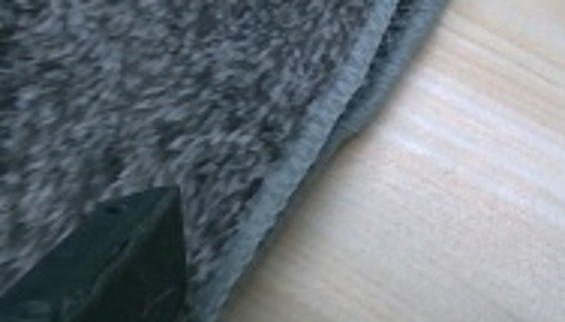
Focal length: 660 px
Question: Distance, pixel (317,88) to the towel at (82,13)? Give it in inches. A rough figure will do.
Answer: They're about 2 inches apart.

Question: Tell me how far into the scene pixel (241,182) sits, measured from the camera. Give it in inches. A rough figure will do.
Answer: It's roughly 5 inches from the lens.

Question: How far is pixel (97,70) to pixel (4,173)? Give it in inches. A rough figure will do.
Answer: The distance is about 1 inch.

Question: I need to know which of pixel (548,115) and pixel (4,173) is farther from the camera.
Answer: Pixel (548,115), by depth.

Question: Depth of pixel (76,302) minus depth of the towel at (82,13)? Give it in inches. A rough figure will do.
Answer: Looks like -3 inches.

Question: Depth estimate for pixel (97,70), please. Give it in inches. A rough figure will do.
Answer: Maybe 5 inches.

